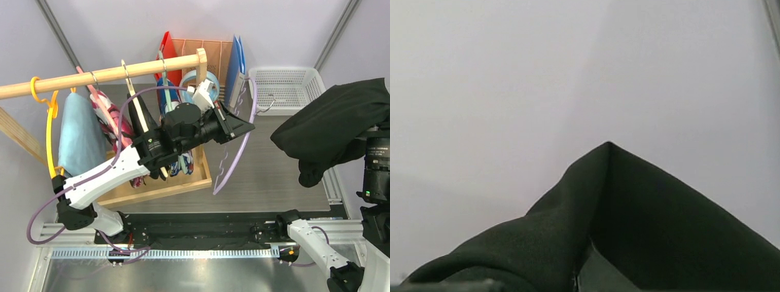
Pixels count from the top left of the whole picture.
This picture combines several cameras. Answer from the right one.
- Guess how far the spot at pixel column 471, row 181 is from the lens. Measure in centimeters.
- 84.7cm
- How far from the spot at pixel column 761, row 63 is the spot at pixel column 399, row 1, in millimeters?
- 670mm
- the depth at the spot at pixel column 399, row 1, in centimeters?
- 75.3cm
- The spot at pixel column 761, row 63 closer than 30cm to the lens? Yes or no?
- No
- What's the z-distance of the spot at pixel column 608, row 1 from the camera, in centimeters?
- 73.7cm
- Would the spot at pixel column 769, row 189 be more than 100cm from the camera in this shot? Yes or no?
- No
